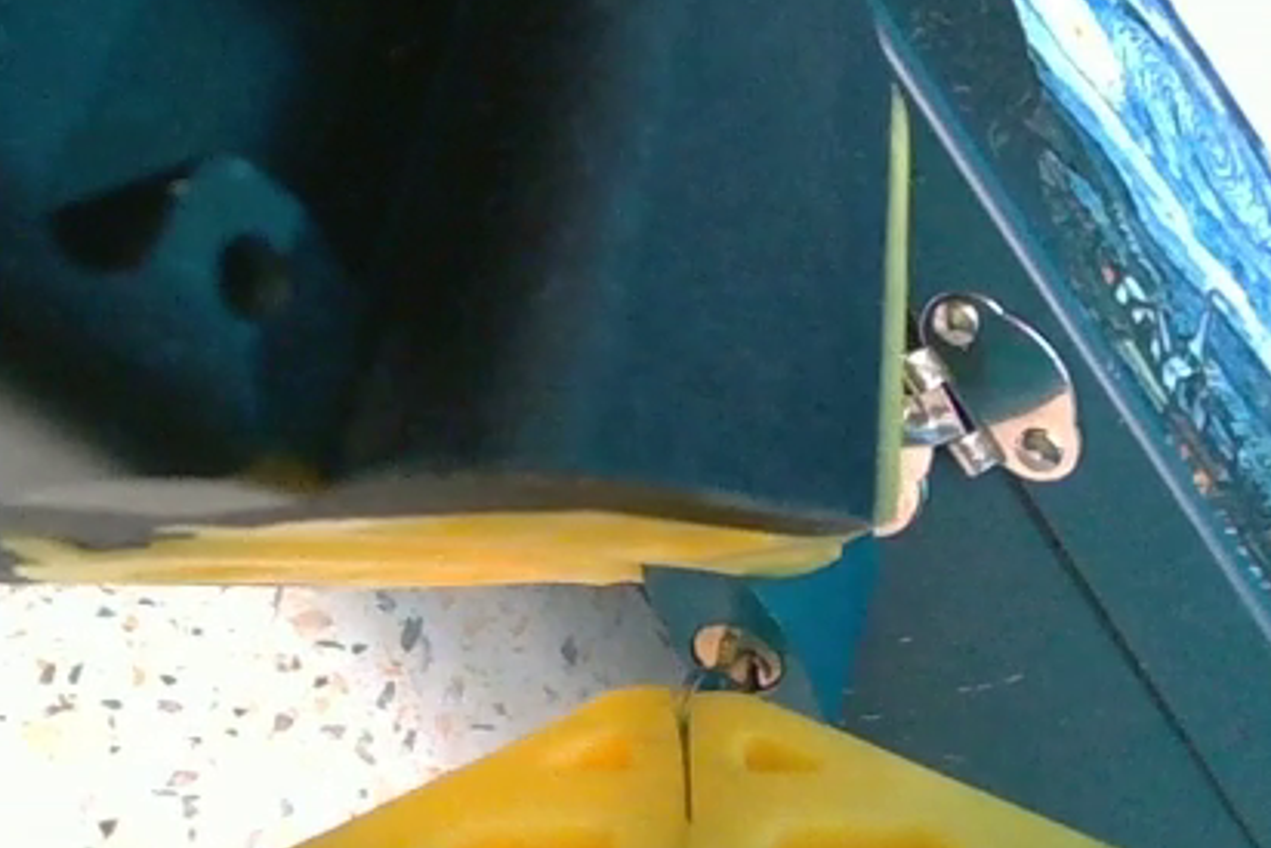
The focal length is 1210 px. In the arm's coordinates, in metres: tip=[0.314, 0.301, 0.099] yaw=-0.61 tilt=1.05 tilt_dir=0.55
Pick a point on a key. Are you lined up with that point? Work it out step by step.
Key: at (726, 655)
Spot straight below the gripper: (309, 816)
Offset right in the image ≈ 0.007 m
Offset up in the image ≈ 0.009 m
Image right, in the arm's axes = (cos(yaw), sin(yaw)) = (cos(-0.61), sin(-0.61)) = (0.820, -0.573)
Image up, in the arm's axes = (-sin(yaw), cos(yaw)) = (0.573, 0.820)
Move = offset right × image right + offset up × image up = 0.007 × (0.820, -0.573) + 0.009 × (0.573, 0.820) = (0.011, 0.003) m
Target = tip + move = (0.314, 0.301) + (0.011, 0.003) = (0.325, 0.304) m
Length of the move = √(0.011² + 0.003²) = 0.011 m
Lined up (within 0.02 m)? 0.011 < 0.02, so yes
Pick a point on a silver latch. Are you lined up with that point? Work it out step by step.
Silver latch: at (994, 390)
Spot straight below the gripper: (309, 816)
Offset right in the image ≈ 0.041 m
Offset up in the image ≈ 0.039 m
Image right, in the arm's axes = (cos(yaw), sin(yaw)) = (cos(-0.61), sin(-0.61)) = (0.820, -0.573)
Image up, in the arm's axes = (-sin(yaw), cos(yaw)) = (0.573, 0.820)
Move = offset right × image right + offset up × image up = 0.041 × (0.820, -0.573) + 0.039 × (0.573, 0.820) = (0.056, 0.008) m
Target = tip + move = (0.314, 0.301) + (0.056, 0.008) = (0.370, 0.309) m
Length of the move = √(0.056² + 0.008²) = 0.057 m
Lined up (within 0.02 m)? 0.057 ≥ 0.02, so no
